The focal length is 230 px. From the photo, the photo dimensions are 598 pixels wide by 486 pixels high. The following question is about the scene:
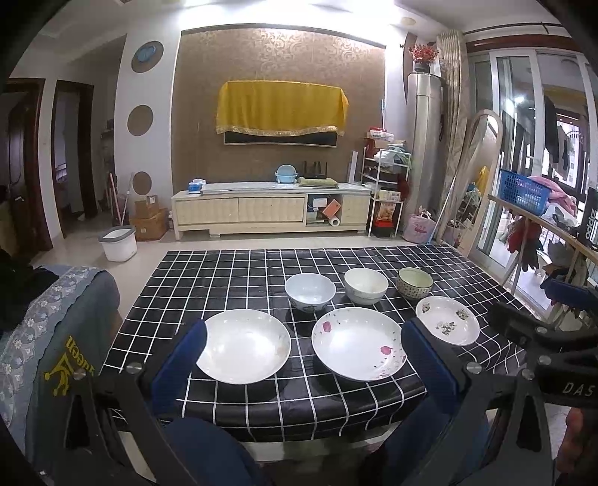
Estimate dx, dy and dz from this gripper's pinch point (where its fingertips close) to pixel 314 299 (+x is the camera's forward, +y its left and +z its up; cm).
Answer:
(37.2, -2.6, -7.5)

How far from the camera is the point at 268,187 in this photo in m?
1.724

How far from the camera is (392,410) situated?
26.6 centimetres

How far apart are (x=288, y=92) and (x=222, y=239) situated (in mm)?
1343

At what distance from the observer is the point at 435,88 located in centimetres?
143.0

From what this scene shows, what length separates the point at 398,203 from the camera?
194.7 cm

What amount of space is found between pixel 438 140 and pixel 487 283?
1694mm

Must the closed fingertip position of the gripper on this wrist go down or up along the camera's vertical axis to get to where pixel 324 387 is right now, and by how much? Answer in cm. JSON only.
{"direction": "down", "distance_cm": 17.9}

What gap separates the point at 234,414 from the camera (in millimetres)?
250

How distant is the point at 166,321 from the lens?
0.398m

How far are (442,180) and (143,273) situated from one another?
2.651m

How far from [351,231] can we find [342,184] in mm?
446

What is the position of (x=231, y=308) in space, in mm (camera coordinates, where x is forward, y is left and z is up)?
(462, 155, -126)

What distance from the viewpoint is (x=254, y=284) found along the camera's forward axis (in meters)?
0.551

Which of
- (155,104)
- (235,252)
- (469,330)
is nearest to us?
(469,330)

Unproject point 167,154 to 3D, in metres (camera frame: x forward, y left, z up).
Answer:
(1.626, 1.202, 0.848)

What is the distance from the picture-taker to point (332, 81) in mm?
1628

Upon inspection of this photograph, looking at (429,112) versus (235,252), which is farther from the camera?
(429,112)

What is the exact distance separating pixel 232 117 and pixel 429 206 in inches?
78.96

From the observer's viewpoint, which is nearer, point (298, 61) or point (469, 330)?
point (469, 330)

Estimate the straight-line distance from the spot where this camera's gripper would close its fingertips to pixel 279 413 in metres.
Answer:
0.239

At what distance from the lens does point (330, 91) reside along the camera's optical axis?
5.356 feet

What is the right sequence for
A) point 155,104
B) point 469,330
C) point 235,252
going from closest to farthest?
1. point 469,330
2. point 235,252
3. point 155,104

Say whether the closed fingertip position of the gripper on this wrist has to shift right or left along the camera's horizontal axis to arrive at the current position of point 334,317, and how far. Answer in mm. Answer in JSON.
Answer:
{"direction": "right", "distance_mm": 61}

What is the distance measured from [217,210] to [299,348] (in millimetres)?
1532

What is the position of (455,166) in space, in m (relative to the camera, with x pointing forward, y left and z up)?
(1.704, -1.448, 0.789)

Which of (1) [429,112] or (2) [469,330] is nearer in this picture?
(2) [469,330]
